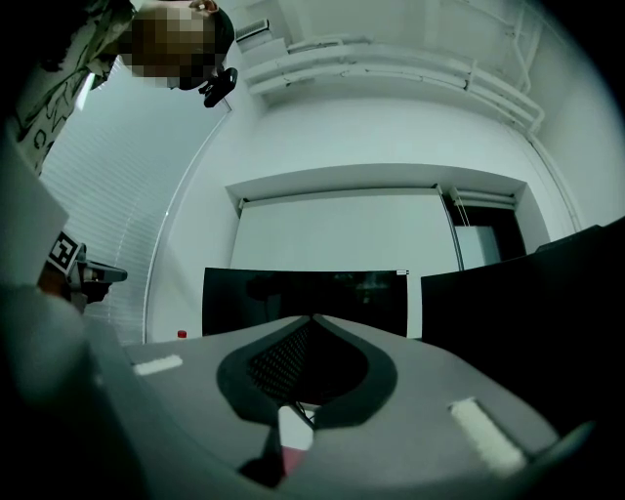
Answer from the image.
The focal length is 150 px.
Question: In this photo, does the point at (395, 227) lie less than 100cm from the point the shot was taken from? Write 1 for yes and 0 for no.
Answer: 1

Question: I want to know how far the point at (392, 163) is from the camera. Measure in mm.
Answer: The point at (392, 163) sits 628mm from the camera.

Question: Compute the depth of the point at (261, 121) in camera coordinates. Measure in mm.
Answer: The z-distance from the camera to the point at (261, 121) is 1092mm.

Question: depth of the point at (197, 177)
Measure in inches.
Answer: The distance from the camera to the point at (197, 177) is 24.7in.

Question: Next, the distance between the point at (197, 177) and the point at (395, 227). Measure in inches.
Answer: The distance of the point at (197, 177) from the point at (395, 227) is about 41.7in.

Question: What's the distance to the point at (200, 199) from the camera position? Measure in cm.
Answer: From the lens, the point at (200, 199) is about 66.2cm away.

